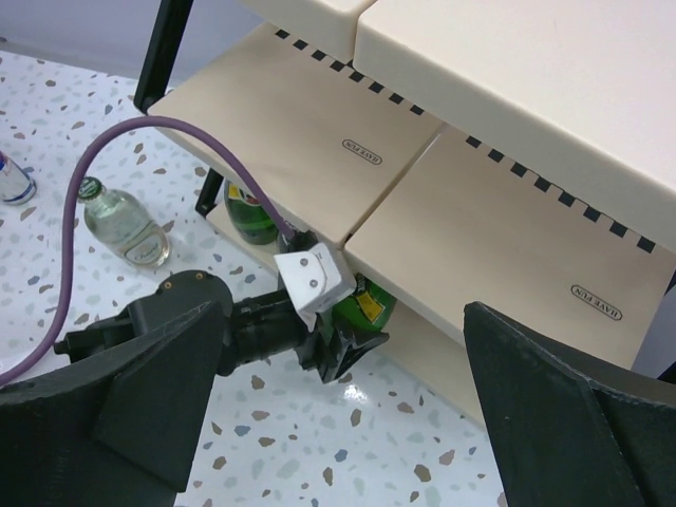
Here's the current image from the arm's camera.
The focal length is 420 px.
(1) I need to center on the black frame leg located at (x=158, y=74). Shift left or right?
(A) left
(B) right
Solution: (A)
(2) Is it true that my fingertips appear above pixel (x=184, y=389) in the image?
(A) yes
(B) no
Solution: (A)
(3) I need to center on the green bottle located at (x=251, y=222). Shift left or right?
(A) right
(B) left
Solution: (B)
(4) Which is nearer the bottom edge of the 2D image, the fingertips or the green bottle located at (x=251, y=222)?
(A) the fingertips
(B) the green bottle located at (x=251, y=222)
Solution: (A)
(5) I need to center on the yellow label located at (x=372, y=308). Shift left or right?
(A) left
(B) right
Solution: (B)
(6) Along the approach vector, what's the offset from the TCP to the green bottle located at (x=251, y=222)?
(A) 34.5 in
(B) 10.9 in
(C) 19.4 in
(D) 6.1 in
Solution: (B)
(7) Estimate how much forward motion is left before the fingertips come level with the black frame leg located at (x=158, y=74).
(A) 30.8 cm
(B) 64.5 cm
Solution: (A)
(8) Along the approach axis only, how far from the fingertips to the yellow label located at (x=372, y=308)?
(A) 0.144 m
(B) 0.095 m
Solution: (A)
